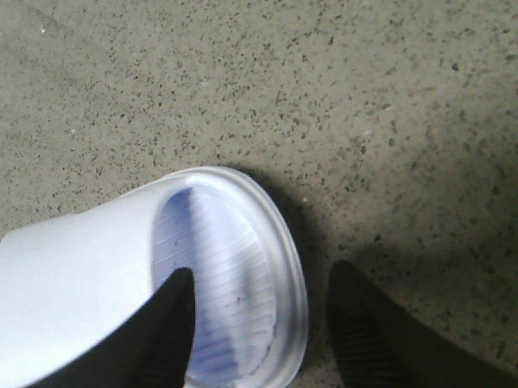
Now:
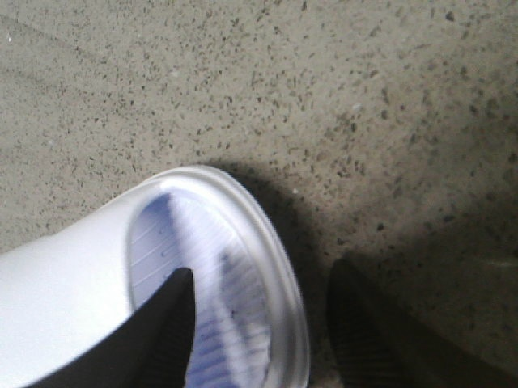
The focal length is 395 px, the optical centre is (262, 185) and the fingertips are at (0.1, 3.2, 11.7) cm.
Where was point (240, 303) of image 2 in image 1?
[248, 291]
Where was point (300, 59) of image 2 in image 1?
[322, 86]
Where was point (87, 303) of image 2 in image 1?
[112, 274]
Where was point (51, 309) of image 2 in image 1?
[76, 278]
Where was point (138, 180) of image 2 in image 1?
[158, 175]
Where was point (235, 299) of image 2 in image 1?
[243, 286]
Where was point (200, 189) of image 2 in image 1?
[223, 187]
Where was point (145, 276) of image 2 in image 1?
[161, 258]
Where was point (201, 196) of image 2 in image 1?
[223, 192]
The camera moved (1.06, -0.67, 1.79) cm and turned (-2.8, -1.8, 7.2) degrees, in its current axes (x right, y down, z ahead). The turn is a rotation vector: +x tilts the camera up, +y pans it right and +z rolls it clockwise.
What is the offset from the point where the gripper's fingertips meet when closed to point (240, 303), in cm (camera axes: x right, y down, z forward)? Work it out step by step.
In image 1: (248, 291)
Lens distortion: small
Corrected for the turn = (248, 291) rotated by (2.8, 1.8, -7.2) degrees = (273, 271)
Disparity in x = 273 - 240 = 33 px
Pixels from centre = 273 - 262 = 11 px
Depth = (focal length · move right - pixels from centre · move ahead) / disparity = (395 · 1.06 - 11 · 1.79) / 33 = (418.7 - 19.69) / 33 = 399.01 / 33 = 12.1 cm
Right of the camera = (x - centre x) · depth / focal length = (240 - 262) · 12.1 / 395 = -0.7 cm
Down from the camera = (y - centre y) · depth / focal length = (303 - 185) · 12.1 / 395 = 3.6 cm
From the fingertips = (right, down, depth) - fingertips = (-0.7, 3.6, 12.1) - (0.1, 3.2, 11.7) = (-0.8, 0.4, 0.4) cm
Would the fingertips close on that exact spot? yes
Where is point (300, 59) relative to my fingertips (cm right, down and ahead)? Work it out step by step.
In image 1: (322, 86)
Lens distortion: small
Corrected for the turn = (322, 86) rotated by (2.8, 1.8, -7.2) degrees = (321, 57)
Disparity in x = 321 - 300 = 21 px
Pixels from centre = 321 - 262 = 59 px
Depth = (focal length · move right - pixels from centre · move ahead) / disparity = (395 · 1.06 - 59 · 1.79) / 21 = (418.7 - 105.61) / 21 = 313.09 / 21 = 14.9 cm
Right of the camera = (x - centre x) · depth / focal length = (300 - 262) · 14.9 / 395 = 1.4 cm
Down from the camera = (y - centre y) · depth / focal length = (59 - 185) · 14.9 / 395 = -4.8 cm
From the fingertips = (right, down, depth) - fingertips = (1.4, -4.8, 14.9) - (0.1, 3.2, 11.7) = (1.3, -8.0, 3.2) cm
Would the fingertips close on that exact spot? no
